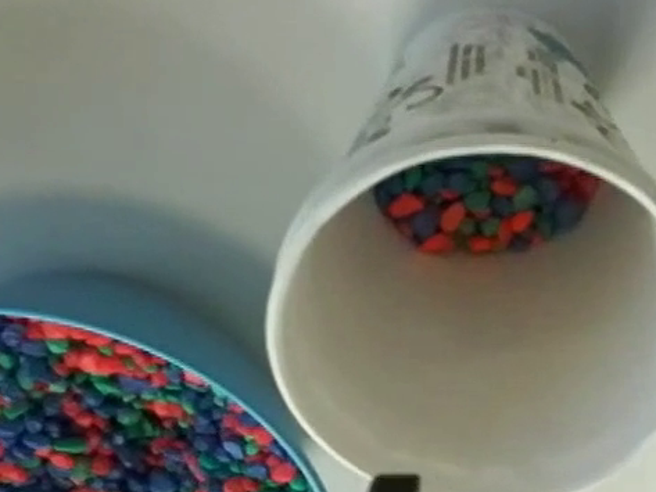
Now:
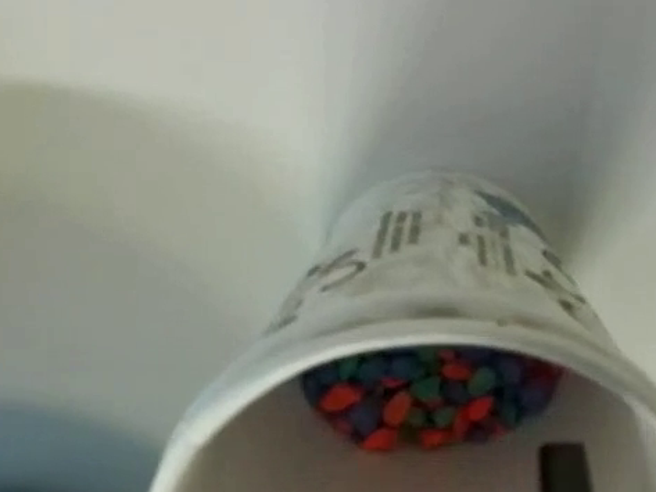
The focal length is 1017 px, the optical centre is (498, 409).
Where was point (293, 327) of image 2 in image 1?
[387, 138]
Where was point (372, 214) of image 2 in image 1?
[440, 45]
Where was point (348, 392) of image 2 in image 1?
[413, 201]
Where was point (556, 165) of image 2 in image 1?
[599, 8]
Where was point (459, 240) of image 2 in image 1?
[517, 72]
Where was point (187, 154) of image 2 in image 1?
out of view
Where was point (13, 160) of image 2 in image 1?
out of view
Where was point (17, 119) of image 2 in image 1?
out of view
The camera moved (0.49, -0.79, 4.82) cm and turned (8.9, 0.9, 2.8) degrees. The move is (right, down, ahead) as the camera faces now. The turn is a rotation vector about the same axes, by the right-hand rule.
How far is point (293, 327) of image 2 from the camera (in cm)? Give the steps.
Same point in image 1: (387, 138)
Lens distortion: small
Without the rotation = (387, 138) rotated by (-8.9, -0.9, -2.8) degrees = (365, 307)
Shift in x = 365 − 293 = 72 px
Pixels from centre = 365 − 498 = -133 px
Depth = (focal length × move right − pixels from centre × move ahead) / shift = (1017 × 0.49 − (-133) × 4.82) / 72 = (498.33 − (-641.06)) / 72 = 1139.39 / 72 = 15.8 cm
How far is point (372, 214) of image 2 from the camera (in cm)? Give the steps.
Same point in image 1: (440, 45)
Lens distortion: small
Without the rotation = (440, 45) rotated by (-8.9, -0.9, -2.8) degrees = (413, 218)
Shift in x = 413 − 372 = 41 px
Pixels from centre = 413 − 498 = -85 px
Depth = (focal length × move right − pixels from centre × move ahead) / shift = (1017 × 0.49 − (-85) × 4.82) / 41 = (498.33 − (-409.7)) / 41 = 908.03 / 41 = 22.1 cm
